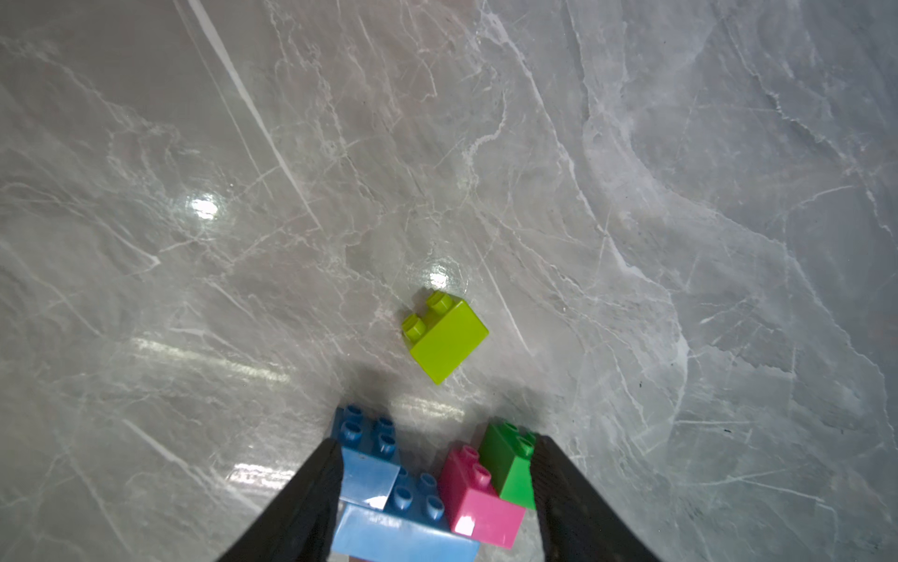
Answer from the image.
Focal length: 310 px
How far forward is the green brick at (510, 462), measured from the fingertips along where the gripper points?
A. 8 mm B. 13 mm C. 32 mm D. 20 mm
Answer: C
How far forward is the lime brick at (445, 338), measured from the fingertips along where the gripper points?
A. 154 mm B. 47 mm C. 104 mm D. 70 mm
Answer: B
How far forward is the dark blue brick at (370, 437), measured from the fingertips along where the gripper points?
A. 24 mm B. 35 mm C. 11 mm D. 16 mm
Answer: B
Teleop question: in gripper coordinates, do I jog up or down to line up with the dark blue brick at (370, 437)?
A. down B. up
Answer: A
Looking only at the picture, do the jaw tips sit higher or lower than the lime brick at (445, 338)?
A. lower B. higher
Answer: A
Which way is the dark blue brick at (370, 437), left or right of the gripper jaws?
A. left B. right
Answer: A
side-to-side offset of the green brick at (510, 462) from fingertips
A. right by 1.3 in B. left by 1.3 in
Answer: A
